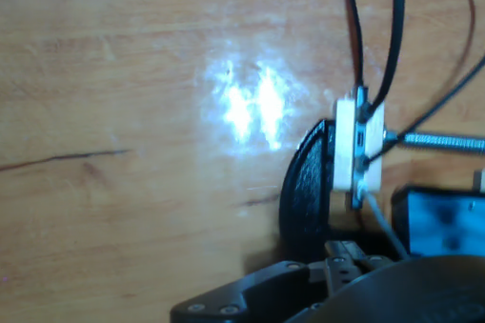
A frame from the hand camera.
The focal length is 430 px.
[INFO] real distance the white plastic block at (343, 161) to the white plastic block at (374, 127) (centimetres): 3.7
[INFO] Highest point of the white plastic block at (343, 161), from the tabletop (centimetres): 2.7
